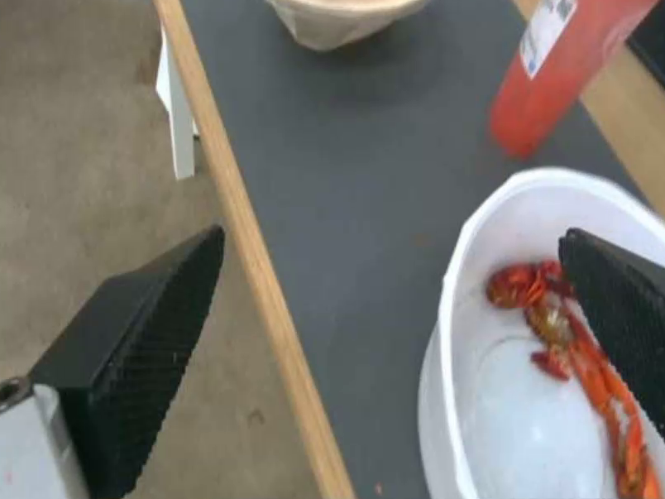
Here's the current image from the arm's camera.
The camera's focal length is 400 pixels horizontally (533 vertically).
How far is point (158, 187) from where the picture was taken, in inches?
47.1
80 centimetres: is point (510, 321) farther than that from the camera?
No.
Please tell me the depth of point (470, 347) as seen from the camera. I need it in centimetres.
30.9
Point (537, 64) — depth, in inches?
13.0
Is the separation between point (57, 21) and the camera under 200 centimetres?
Yes.
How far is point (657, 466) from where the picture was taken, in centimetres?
26.9
